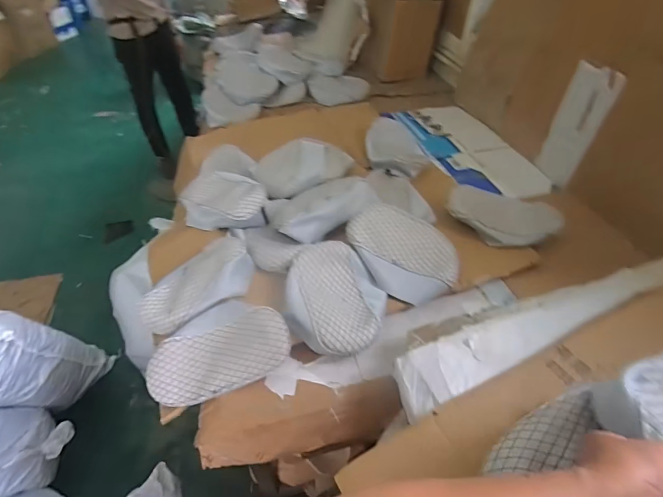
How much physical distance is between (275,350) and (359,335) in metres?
0.179

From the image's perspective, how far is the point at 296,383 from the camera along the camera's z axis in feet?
2.706

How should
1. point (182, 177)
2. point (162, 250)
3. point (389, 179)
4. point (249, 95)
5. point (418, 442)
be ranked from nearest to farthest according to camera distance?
point (418, 442), point (162, 250), point (389, 179), point (182, 177), point (249, 95)

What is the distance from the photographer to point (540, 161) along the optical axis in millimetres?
1357

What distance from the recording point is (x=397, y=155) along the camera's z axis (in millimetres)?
1296

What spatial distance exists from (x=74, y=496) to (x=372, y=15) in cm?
223.7

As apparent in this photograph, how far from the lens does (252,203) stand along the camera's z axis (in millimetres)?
1073

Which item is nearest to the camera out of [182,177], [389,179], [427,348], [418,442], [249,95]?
[418,442]

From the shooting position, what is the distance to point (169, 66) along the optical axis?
7.688ft

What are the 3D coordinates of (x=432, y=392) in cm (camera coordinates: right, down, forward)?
(17.9, 25.7, 70.9)

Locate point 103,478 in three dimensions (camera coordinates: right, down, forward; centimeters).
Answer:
(-76.9, 77.3, 132.0)

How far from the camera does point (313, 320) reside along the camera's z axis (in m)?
0.850

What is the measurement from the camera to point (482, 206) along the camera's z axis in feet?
3.843

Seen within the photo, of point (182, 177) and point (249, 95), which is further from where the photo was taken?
point (249, 95)

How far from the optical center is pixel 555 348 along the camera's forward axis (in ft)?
2.374

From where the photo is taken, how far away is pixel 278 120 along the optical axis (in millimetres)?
1549

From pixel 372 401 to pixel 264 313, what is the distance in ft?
0.943

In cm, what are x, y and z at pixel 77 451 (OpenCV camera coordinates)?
(-86.9, 69.6, 134.2)

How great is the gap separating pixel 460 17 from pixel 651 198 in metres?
1.117

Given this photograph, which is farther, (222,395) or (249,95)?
(249,95)

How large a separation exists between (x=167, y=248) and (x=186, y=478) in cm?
83.1

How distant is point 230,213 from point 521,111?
1032 mm
